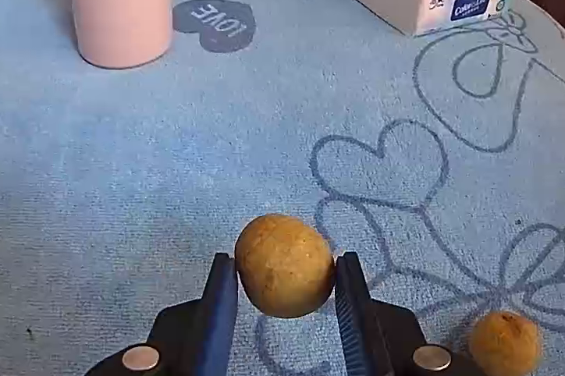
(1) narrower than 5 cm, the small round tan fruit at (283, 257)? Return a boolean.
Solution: True
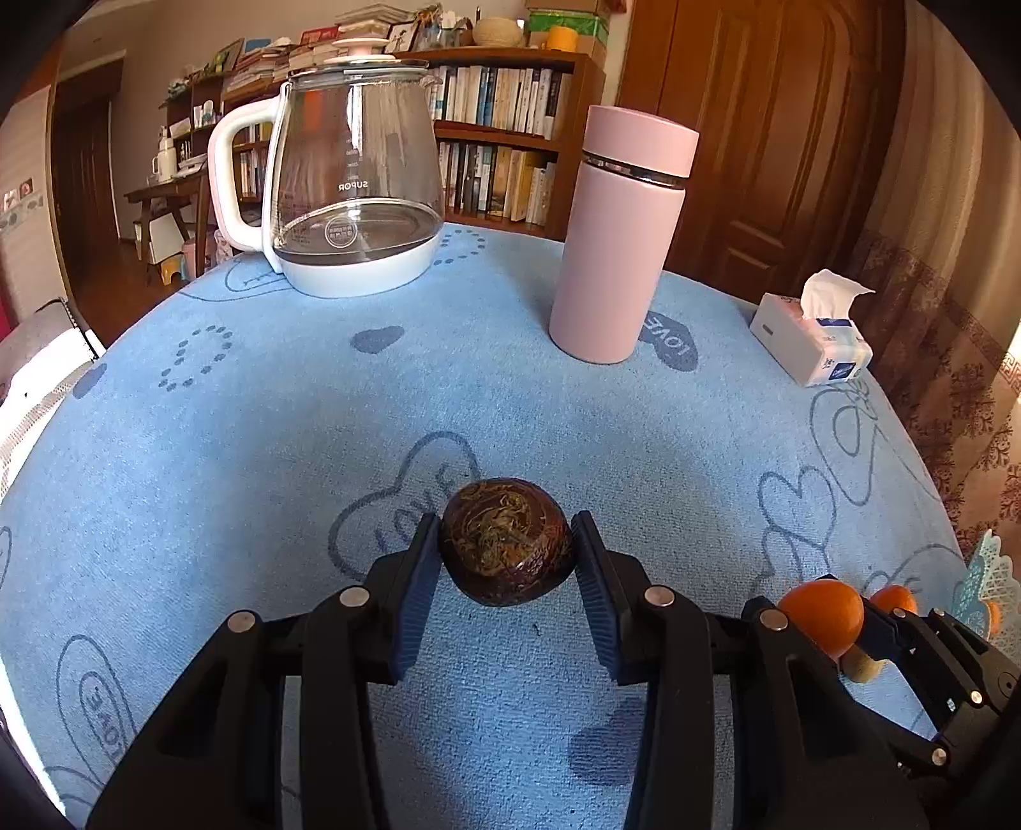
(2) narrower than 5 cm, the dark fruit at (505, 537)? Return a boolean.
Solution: True
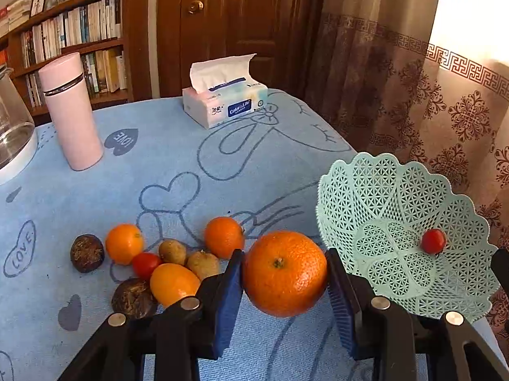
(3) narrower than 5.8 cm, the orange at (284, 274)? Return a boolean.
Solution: True
